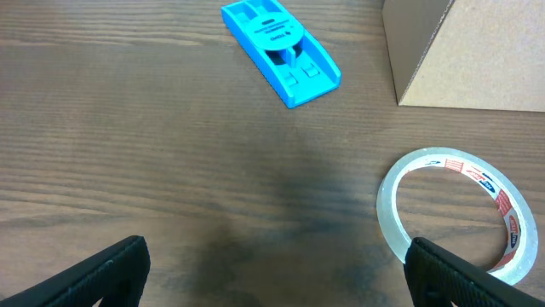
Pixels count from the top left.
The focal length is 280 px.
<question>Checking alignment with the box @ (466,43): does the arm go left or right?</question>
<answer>Right</answer>
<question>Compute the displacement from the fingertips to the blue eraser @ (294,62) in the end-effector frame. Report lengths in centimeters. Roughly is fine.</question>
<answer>2 cm to the right, 4 cm up and 18 cm forward</answer>
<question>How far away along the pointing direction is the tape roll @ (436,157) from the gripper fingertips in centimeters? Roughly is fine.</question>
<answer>11 cm</answer>
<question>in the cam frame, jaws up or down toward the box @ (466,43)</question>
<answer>Up</answer>
